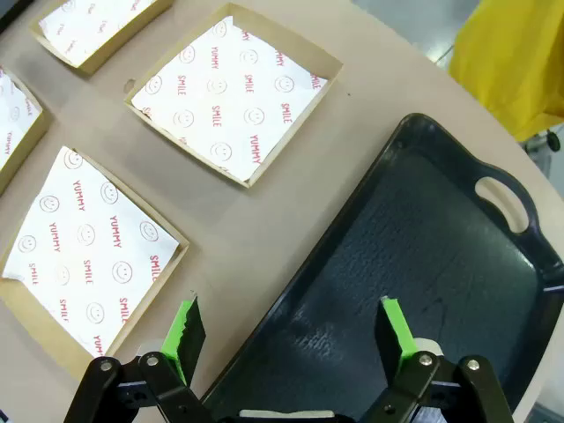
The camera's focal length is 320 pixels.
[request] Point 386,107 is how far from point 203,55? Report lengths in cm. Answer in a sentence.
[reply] Between point 203,55 and point 386,107, the distance is 18.3 centimeters.
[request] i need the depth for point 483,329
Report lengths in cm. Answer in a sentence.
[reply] Along the camera's viewing axis, point 483,329 is 26.1 centimeters out.
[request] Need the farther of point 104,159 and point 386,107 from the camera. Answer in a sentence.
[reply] In this photo, of point 104,159 and point 386,107, the more distant one is point 386,107.
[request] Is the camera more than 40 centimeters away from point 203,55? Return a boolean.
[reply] False
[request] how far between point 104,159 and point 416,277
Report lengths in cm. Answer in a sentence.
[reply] The segment joining point 104,159 and point 416,277 has a length of 29.1 centimeters.
